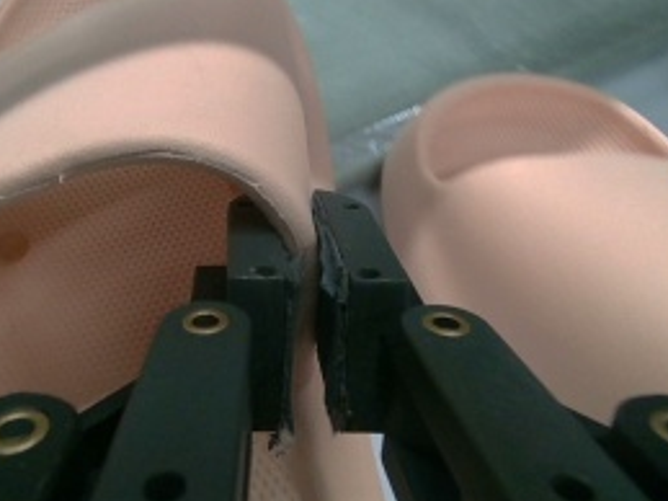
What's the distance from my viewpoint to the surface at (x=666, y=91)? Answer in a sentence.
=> That's 26.4 centimetres.
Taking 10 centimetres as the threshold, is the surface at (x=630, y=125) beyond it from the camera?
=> yes
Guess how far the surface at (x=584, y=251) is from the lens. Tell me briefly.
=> 12.8 centimetres, roughly.
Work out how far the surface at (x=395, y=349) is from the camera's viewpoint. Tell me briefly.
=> Somewhere near 7.8 centimetres.
